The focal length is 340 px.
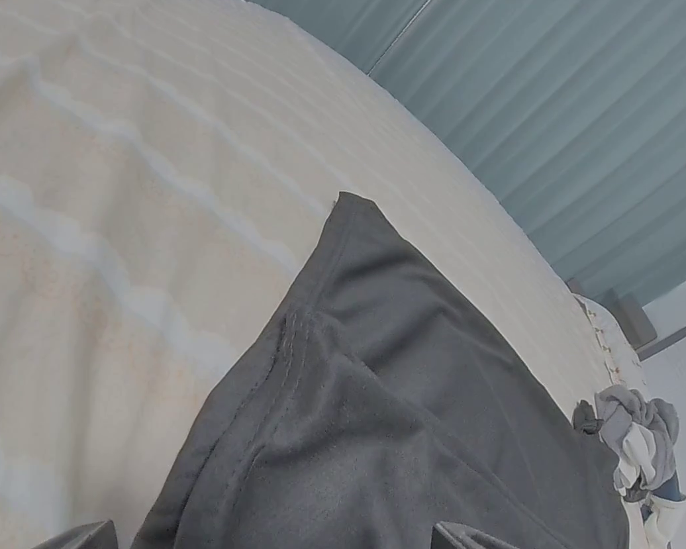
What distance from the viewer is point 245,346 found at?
133mm

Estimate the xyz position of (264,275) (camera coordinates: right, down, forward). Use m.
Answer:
(-0.038, 0.000, 0.167)

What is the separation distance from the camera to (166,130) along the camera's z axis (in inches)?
7.63

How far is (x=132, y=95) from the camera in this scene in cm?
19.6

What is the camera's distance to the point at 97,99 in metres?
0.173

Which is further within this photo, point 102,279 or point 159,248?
point 159,248

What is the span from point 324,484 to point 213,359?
6.2cm

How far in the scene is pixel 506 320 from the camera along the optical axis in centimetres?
39.6

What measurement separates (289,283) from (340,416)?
7.3 cm

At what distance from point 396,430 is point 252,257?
0.110 m

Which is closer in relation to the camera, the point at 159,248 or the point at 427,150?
the point at 159,248

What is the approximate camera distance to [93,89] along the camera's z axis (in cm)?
17.6

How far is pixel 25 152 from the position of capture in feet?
0.386

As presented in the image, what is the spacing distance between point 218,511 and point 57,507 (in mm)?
47

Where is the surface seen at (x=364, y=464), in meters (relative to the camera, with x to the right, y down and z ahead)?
(0.011, 0.075, 0.126)

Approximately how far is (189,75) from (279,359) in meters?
0.271

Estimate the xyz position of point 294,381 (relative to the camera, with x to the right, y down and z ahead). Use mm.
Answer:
(-19, 43, 133)

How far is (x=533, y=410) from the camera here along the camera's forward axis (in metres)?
0.297

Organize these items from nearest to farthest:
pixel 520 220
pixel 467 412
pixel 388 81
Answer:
pixel 467 412 < pixel 388 81 < pixel 520 220

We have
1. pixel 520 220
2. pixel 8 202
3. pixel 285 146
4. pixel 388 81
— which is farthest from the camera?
pixel 520 220

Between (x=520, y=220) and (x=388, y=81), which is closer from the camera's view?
(x=388, y=81)

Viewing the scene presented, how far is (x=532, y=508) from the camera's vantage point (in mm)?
202

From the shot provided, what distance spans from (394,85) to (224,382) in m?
1.581
